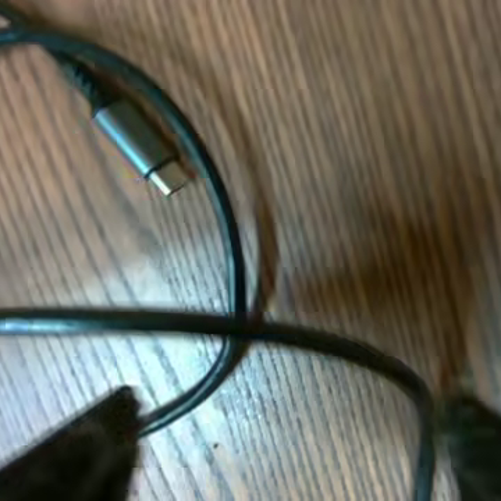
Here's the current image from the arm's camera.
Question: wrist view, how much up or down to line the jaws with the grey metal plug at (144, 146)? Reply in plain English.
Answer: Estimate: 4.4 cm up.

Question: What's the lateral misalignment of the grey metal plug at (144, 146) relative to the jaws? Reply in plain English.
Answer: 4.0 cm to the left or so.

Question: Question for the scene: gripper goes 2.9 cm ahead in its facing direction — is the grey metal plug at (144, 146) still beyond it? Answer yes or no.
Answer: yes

